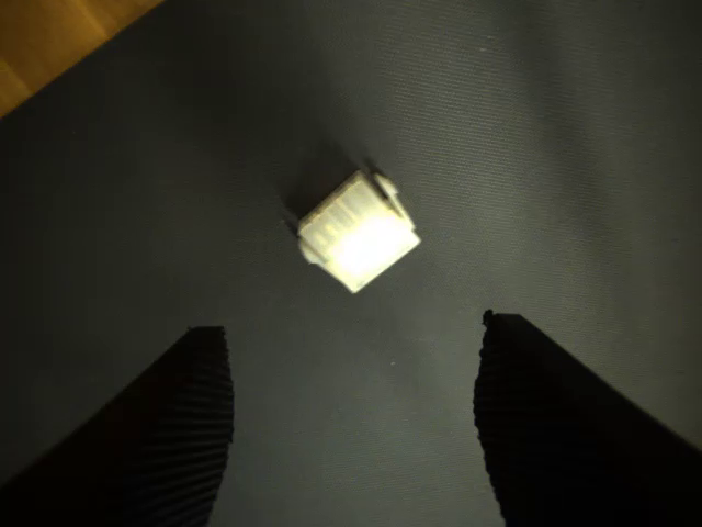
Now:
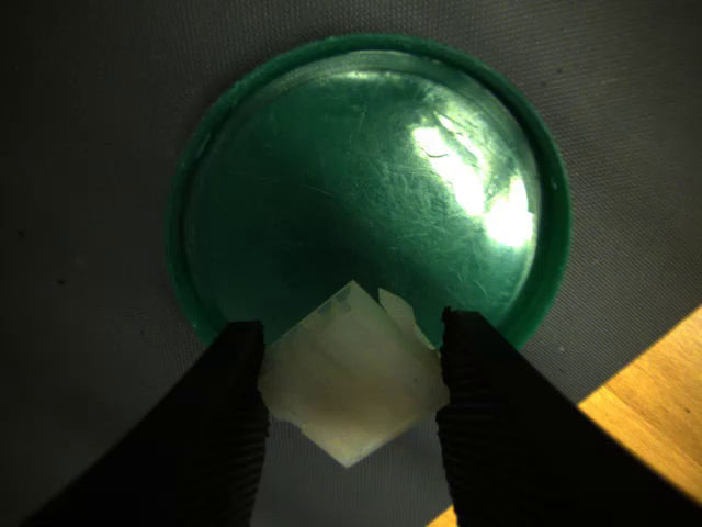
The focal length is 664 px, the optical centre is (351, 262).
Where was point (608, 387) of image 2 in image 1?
out of view
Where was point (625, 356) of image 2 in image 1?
out of view
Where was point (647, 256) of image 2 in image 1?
out of view
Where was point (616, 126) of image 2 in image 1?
out of view
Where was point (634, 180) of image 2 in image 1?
out of view
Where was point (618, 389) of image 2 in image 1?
out of view
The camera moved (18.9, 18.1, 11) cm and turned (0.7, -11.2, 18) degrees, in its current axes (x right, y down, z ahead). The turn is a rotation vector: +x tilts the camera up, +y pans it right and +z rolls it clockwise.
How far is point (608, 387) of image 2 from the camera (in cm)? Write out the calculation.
In image 1: out of view, so can't triangulate
Depth by eye ≈ 17.7 cm
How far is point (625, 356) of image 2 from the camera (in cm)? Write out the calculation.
In image 1: out of view, so can't triangulate
Depth by eye ≈ 17.9 cm
